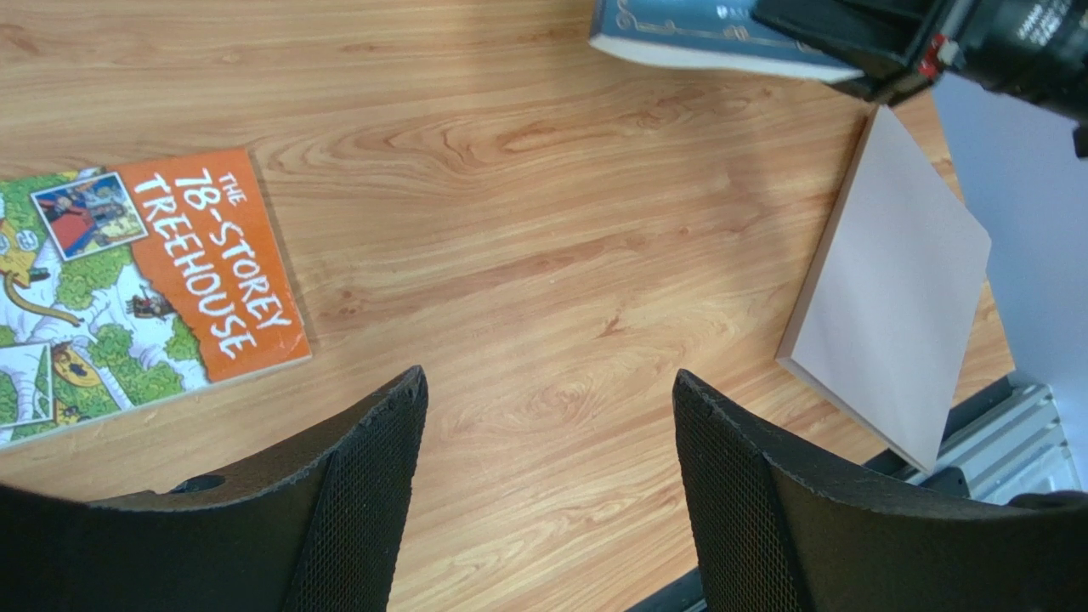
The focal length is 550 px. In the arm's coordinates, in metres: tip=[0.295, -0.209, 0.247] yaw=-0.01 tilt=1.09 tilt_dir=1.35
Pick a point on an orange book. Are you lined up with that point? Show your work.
Orange book: pixel (204, 269)
Where the gripper would land if it went straight down: (411, 396)
Offset right in the image ~ -0.121 m
Offset up in the image ~ 0.065 m
Image right, in the arm's axes = (cos(yaw), sin(yaw)) = (cos(-0.01), sin(-0.01)) = (1.000, -0.010)
Image up, in the arm's axes = (-sin(yaw), cos(yaw)) = (0.010, 1.000)
Move = offset right * image right + offset up * image up = -0.121 * (1.000, -0.010) + 0.065 * (0.010, 1.000) = (-0.120, 0.066) m
New position = tip + move = (0.295, -0.209) + (-0.120, 0.066) = (0.175, -0.143) m
Distance to move = sqrt((-0.120)**2 + 0.066**2) = 0.137 m
Lined up (within 0.02 m)? 0.137 >= 0.02, so no
